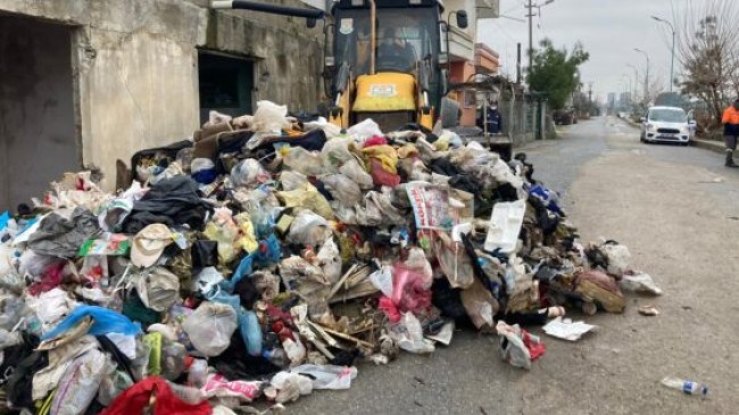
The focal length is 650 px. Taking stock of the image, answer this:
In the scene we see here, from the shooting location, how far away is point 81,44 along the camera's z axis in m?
7.06

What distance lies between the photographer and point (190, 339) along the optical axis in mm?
3754

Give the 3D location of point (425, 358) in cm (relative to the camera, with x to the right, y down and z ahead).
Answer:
(36, 96, 412)

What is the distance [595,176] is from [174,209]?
10086 millimetres

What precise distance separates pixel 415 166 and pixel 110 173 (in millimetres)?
3978

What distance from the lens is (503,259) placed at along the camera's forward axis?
15.9 ft

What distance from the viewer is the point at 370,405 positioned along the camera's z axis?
3508 millimetres

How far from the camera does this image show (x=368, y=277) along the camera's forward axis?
4574 mm

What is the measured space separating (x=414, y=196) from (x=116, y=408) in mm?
2695

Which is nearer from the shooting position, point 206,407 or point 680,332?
point 206,407

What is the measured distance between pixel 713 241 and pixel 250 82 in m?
7.80

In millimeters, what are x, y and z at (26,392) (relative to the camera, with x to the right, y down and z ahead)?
(-1709, 924, 3221)

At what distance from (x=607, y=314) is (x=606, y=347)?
2.10ft

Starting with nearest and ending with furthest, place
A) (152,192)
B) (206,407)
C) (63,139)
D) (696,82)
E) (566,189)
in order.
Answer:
(206,407) → (152,192) → (63,139) → (566,189) → (696,82)

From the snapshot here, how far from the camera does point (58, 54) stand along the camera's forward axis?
8.09m

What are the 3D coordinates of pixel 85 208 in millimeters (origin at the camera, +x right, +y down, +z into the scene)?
(-2043, 8, 4652)

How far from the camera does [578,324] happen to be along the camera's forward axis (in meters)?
4.55

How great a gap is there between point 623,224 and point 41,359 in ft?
21.6

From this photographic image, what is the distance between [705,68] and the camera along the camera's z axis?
85.0ft

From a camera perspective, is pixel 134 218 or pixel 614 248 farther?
pixel 614 248

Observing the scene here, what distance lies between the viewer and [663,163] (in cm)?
1571

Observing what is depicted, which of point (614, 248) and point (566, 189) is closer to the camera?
point (614, 248)

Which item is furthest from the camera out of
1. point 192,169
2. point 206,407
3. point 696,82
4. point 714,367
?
point 696,82
